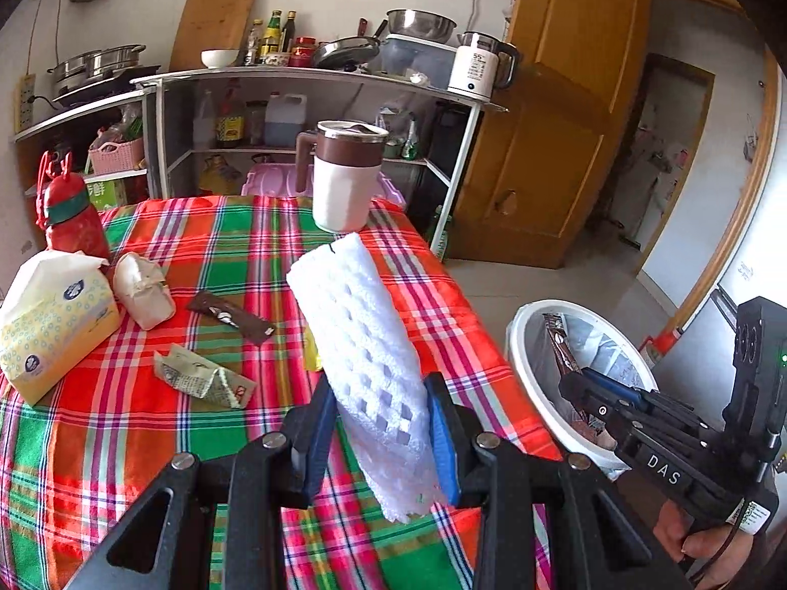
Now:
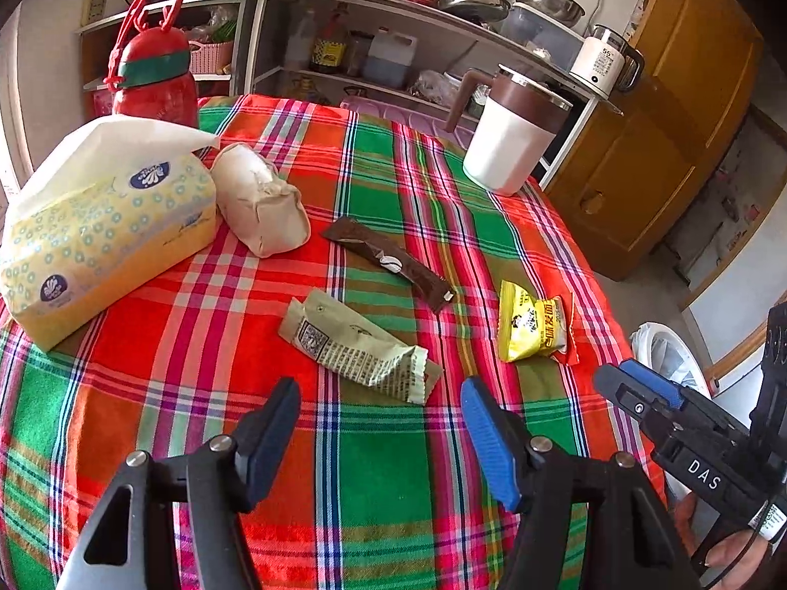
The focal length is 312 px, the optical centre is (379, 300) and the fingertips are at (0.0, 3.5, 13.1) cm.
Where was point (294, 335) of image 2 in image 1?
[161, 374]
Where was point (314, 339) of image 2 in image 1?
[169, 374]
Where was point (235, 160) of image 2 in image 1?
[125, 267]
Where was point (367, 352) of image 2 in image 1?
[200, 377]
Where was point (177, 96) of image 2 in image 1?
[86, 224]
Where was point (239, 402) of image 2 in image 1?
[135, 417]
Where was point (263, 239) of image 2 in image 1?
[143, 319]
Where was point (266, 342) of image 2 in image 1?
[148, 381]
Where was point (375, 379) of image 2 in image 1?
[203, 393]
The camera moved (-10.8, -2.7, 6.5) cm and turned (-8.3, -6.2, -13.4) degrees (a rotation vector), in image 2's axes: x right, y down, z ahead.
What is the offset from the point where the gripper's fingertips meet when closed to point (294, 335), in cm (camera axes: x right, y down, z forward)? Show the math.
Same point in image 1: (161, 374)
Lens distortion: too large to triangulate
Depth: about 14.3 cm
Right of the camera = (x - centre x) * depth / focal length = (294 - 379) * 14.3 / 312 = -3.9 cm
Down from the camera = (y - centre y) * depth / focal length = (335 - 300) * 14.3 / 312 = 1.6 cm
Offset = (right, down, depth) - fingertips = (-3.9, 1.6, 14.3) - (0.0, 3.5, 13.1) = (-3.9, -1.9, 1.2) cm
Would closing now pinch that exact spot? no
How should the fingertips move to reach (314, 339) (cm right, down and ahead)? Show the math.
Same point in image 1: (169, 374)
Lens distortion: too large to triangulate
Depth: about 14.0 cm
Right of the camera = (x - centre x) * depth / focal length = (314 - 379) * 14.0 / 312 = -2.9 cm
Down from the camera = (y - centre y) * depth / focal length = (339 - 300) * 14.0 / 312 = 1.8 cm
Offset = (right, down, depth) - fingertips = (-2.9, 1.8, 14.0) - (0.0, 3.5, 13.1) = (-2.9, -1.7, 0.9) cm
Would closing now pinch that exact spot? maybe
